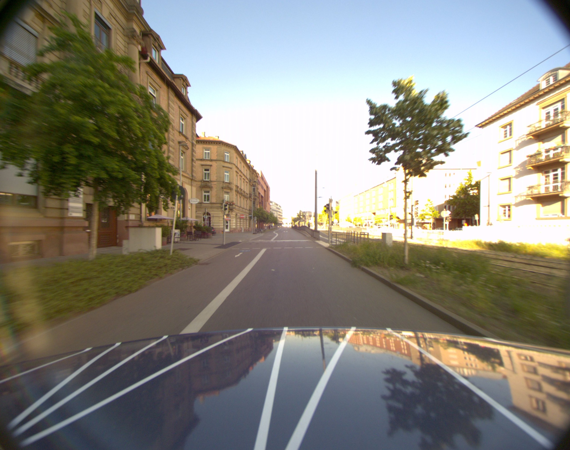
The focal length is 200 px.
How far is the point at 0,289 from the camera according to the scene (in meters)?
3.87

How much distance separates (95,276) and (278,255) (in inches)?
288

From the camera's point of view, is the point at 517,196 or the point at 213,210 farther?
the point at 213,210

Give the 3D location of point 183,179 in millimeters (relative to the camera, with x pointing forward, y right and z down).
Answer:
(19393, -9928, -4649)

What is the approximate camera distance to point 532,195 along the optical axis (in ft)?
68.8

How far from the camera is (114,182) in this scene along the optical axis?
19.2ft

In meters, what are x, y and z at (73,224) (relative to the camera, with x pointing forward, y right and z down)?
(9.31, -9.91, -0.11)

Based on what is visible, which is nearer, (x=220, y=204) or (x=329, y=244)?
(x=329, y=244)

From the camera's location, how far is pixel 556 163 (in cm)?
1904

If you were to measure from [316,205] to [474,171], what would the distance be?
52.2 meters

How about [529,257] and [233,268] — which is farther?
[529,257]

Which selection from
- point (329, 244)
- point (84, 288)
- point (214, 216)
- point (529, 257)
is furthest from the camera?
point (214, 216)

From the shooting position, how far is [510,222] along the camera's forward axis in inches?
910

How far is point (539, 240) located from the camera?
37.4 feet

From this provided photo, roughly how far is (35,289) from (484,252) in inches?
758

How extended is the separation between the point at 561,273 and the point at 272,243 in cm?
1547

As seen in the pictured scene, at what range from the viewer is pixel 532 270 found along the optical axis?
7.60 metres

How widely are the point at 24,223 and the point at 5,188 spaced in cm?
137

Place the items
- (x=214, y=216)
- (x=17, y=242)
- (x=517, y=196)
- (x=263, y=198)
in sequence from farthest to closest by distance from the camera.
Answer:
1. (x=263, y=198)
2. (x=214, y=216)
3. (x=517, y=196)
4. (x=17, y=242)

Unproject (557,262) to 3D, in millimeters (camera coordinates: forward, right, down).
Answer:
(8972, 12181, 1578)

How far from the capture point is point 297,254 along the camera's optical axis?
36.0ft

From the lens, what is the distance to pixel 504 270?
7.63m

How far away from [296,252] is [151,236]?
737 centimetres
